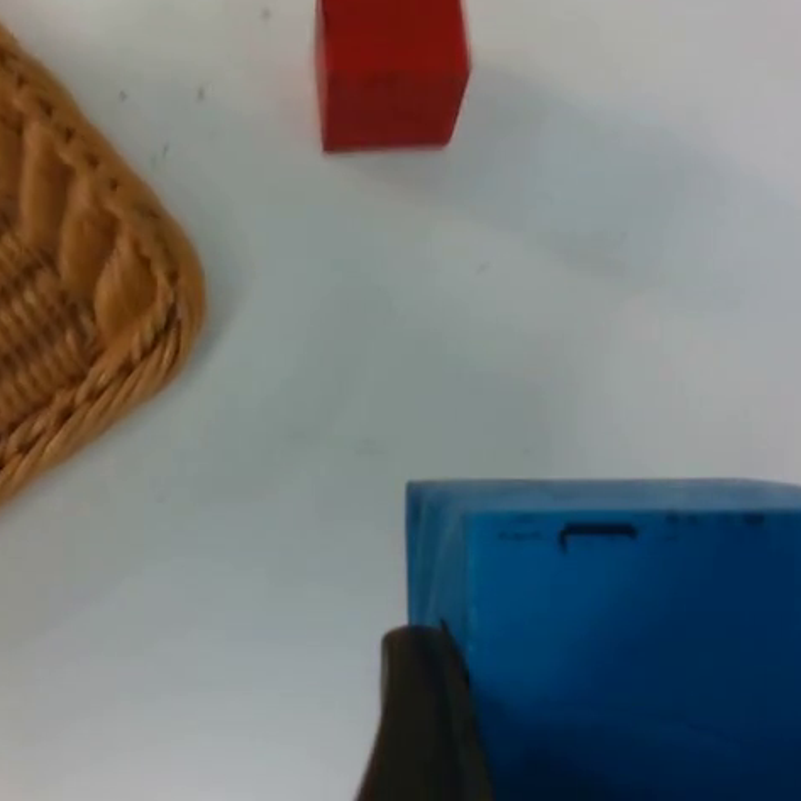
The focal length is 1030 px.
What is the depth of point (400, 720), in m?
0.095
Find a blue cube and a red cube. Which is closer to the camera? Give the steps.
Blue cube: at (620, 632), depth ~ 10.3 cm
Red cube: at (392, 65), depth ~ 34.9 cm
Depths: 10.3 < 34.9
Closer to the camera: blue cube
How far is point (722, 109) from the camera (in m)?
0.401
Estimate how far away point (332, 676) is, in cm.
33.2
